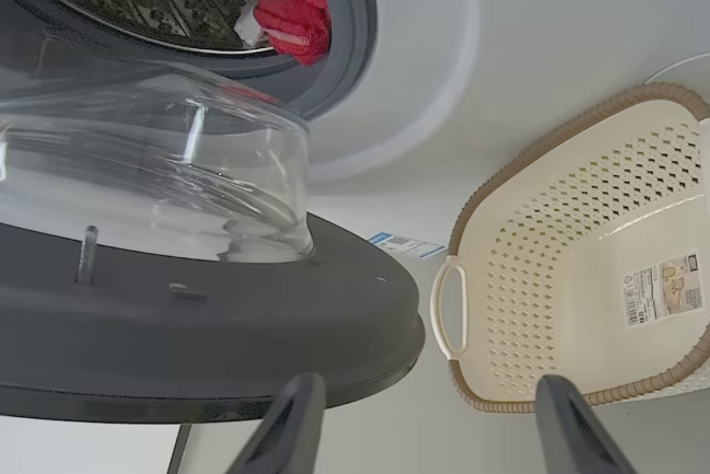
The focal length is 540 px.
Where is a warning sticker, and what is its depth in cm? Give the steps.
Pixel: (659, 286)
Edge pixels: (623, 302), (699, 279)
Apparent size = sqrt((699 - 623)^2 + (302 - 279)^2) = 79 px
Actual size: about 7.1 cm
Distance = focal length * actual size / apparent size = 540 * 7.1 / 79 = 48.5 cm
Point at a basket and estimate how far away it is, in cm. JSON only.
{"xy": [619, 245], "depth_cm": 53.5}
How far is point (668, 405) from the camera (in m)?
0.468
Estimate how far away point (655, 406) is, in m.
0.478
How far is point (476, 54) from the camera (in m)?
0.369
